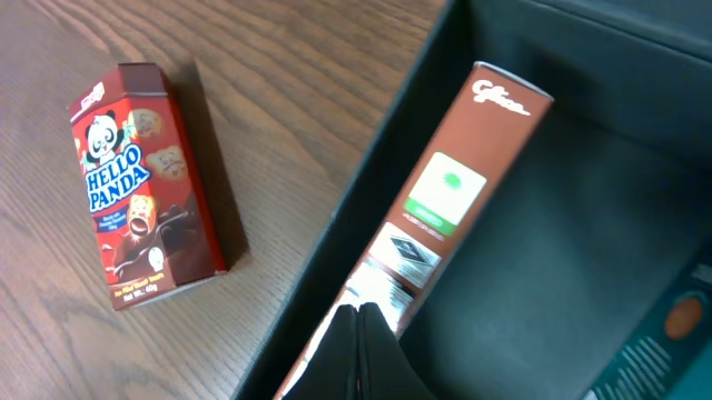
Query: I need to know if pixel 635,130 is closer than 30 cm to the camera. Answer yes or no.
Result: Yes
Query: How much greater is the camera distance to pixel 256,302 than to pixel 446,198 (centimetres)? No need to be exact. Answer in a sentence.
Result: Pixel 256,302 is more remote from the camera than pixel 446,198 by 12 cm.
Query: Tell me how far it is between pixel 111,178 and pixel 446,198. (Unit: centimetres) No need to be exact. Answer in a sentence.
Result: In the real scene, pixel 111,178 and pixel 446,198 are separated by 21 cm, point to point.
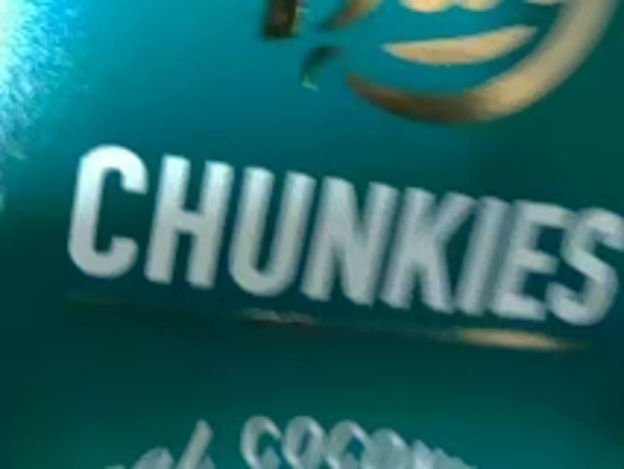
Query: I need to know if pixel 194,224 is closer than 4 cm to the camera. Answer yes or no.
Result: No
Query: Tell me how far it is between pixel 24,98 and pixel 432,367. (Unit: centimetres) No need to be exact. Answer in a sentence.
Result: In the real scene, pixel 24,98 and pixel 432,367 are separated by 5 cm, point to point.
